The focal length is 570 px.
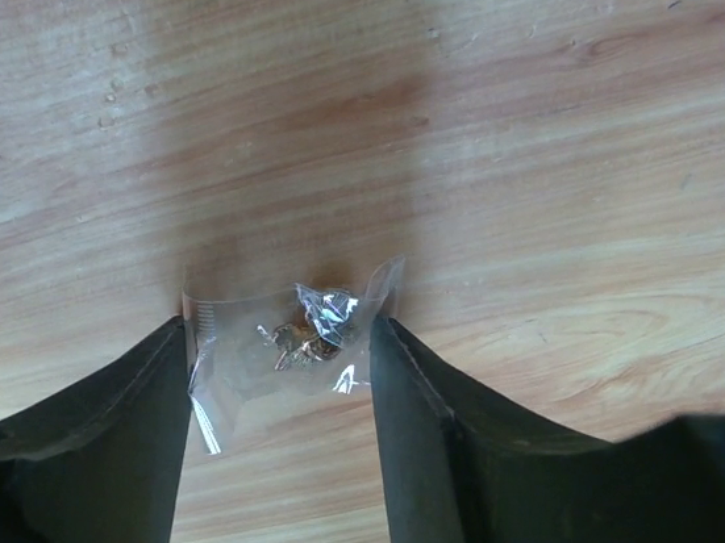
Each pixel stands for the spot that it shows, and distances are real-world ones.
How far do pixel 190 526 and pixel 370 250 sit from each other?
142mm

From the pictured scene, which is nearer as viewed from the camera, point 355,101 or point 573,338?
point 355,101

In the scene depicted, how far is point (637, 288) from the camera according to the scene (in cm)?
15.5

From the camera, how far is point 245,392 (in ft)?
0.537

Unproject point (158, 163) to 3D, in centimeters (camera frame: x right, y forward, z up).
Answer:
(-4.4, 11.5, 2.3)

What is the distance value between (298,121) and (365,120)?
0.014 meters

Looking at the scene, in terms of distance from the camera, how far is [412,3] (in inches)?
4.06

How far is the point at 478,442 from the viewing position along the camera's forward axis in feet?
0.221

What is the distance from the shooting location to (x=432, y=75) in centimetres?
11.2

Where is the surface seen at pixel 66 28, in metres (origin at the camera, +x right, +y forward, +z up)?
(-0.054, 0.096, 0.045)

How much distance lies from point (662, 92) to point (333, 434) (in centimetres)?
12.7

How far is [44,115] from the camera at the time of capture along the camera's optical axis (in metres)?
0.105

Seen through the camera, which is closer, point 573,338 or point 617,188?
point 617,188

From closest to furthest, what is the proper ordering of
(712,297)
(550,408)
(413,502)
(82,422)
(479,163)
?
(82,422), (413,502), (479,163), (712,297), (550,408)

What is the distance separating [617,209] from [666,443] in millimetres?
110

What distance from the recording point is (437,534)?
0.260 ft

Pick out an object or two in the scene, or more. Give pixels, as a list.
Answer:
- clear packet (288, 343)

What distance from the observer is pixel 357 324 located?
151mm
